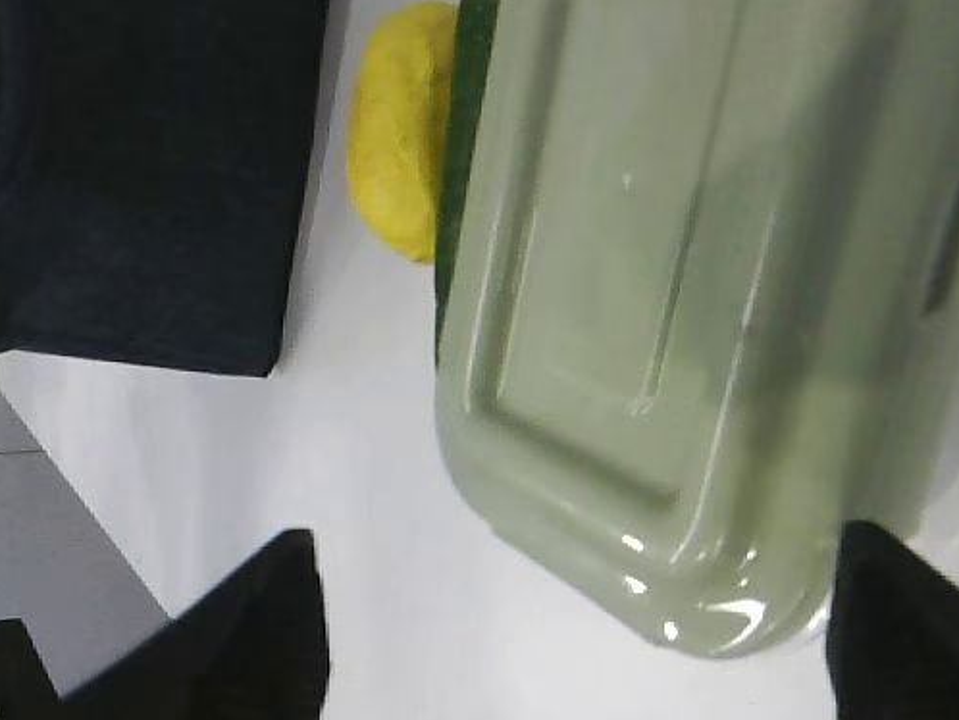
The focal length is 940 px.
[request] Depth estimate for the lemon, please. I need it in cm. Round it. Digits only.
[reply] 25
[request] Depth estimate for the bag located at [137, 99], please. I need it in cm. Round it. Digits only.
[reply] 31
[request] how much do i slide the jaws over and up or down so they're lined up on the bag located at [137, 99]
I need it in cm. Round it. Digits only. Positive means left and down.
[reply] +14, -3
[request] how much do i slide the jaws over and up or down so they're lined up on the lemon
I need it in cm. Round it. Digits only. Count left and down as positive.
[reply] +4, -4
